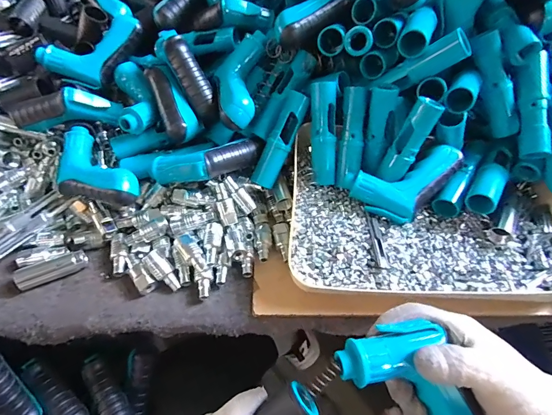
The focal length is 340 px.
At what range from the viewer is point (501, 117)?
40.2 cm

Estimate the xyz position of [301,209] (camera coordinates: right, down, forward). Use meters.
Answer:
(0.030, 0.002, 0.397)

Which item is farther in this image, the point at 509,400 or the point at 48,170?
the point at 48,170

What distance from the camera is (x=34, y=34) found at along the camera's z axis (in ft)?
1.666

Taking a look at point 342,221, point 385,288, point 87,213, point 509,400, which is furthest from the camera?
point 87,213

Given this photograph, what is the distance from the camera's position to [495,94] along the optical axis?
15.41 inches

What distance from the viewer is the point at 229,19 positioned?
44.9 cm

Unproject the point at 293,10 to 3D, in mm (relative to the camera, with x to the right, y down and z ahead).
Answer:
(21, -226, 389)

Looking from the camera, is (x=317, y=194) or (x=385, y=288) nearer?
(x=385, y=288)

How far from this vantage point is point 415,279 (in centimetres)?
35.4

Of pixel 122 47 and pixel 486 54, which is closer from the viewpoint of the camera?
pixel 486 54

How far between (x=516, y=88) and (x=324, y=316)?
1.129ft

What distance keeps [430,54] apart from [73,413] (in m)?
0.590

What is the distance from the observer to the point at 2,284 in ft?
1.286

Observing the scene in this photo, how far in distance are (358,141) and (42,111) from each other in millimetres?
398

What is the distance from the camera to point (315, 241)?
0.372 m

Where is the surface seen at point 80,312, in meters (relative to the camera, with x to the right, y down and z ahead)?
(-0.215, 0.115, 0.371)

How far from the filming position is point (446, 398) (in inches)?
10.17

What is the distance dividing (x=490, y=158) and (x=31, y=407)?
641mm

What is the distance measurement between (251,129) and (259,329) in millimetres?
250

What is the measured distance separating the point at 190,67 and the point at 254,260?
25.2 centimetres

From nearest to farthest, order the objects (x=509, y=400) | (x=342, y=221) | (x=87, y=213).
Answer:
(x=509, y=400)
(x=342, y=221)
(x=87, y=213)

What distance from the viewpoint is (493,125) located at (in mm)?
413
